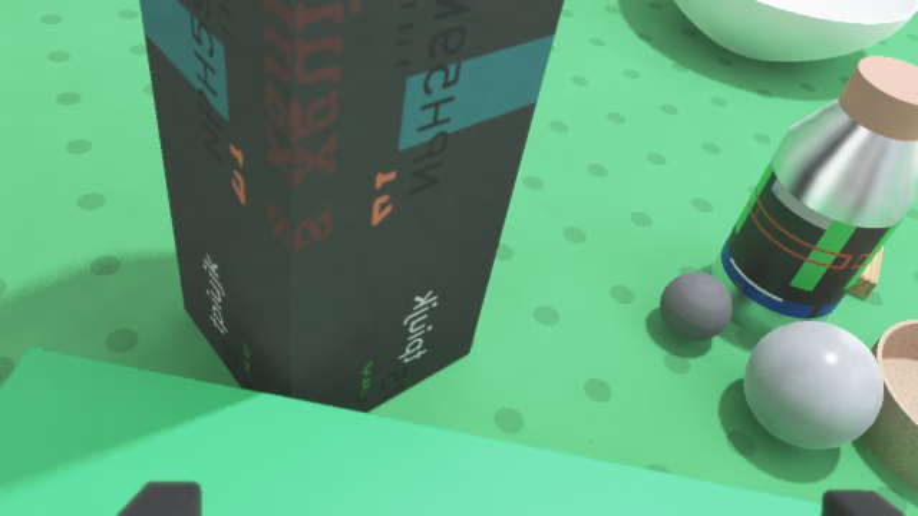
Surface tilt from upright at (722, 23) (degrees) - 40 degrees
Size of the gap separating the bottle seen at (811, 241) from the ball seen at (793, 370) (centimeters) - 1.7 cm
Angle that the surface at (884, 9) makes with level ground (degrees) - 57 degrees
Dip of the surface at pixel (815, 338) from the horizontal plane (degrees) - 22 degrees
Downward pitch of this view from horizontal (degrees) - 44 degrees
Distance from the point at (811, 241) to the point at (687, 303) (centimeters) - 4.7 cm
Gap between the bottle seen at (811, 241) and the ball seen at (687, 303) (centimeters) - 0.9 cm
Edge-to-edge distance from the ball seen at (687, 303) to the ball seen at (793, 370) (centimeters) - 1.5 cm
